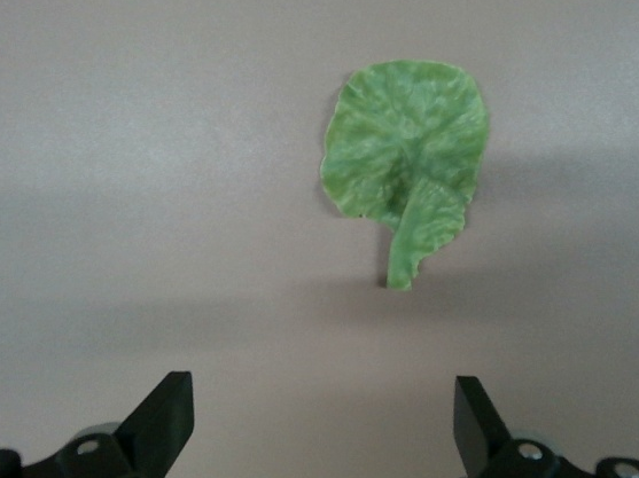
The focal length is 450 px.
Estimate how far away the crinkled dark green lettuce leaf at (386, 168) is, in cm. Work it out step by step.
True size ≈ 10.2 cm
Edges: (325, 154), (474, 189)
Size in the image = √((474 - 325)² + (189 - 154)²) = 153 px
Distance from the camera = focal length · true size / size in the image = 450 · 10.2 / 153 = 30.0 cm
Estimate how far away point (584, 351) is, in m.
0.321
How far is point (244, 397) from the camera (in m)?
0.319
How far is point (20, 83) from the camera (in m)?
0.285
